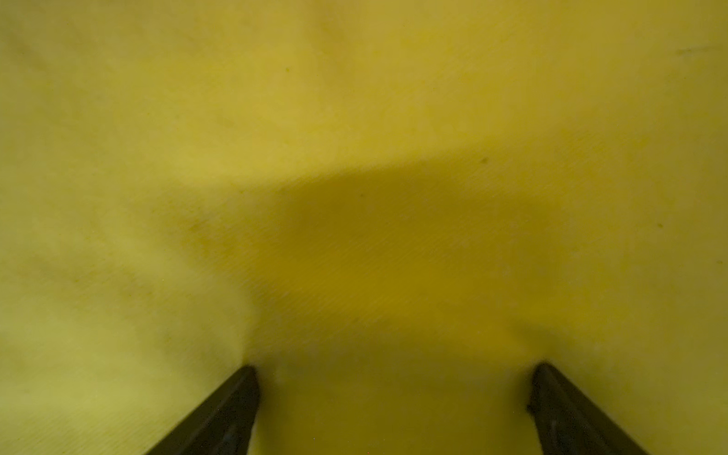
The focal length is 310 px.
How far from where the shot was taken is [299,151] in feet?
0.31

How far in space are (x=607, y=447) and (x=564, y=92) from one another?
8.8 cm

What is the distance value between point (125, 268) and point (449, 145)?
0.10 m

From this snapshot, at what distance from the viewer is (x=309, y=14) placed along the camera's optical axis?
91 millimetres

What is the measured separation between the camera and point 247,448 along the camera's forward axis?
0.10m

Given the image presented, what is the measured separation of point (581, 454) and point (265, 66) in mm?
125

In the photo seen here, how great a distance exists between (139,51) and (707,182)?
0.573 ft

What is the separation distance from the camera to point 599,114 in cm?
9.0

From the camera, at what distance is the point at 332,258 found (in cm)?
9.5

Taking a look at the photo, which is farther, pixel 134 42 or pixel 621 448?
pixel 134 42

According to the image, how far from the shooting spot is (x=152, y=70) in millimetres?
94

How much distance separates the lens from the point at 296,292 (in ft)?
0.31

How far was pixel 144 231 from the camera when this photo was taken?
0.318 ft

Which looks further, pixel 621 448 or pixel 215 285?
pixel 215 285

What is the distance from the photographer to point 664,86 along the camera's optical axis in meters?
0.09

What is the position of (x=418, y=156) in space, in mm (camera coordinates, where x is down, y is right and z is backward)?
(-21, 17, -94)

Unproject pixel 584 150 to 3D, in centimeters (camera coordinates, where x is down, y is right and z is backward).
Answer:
(-2.3, 7.0, -9.1)

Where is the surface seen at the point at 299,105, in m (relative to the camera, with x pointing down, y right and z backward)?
(-0.034, -0.019, -0.092)

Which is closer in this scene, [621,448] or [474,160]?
[621,448]

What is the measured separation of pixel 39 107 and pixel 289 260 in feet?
0.26

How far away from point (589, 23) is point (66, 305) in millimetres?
177
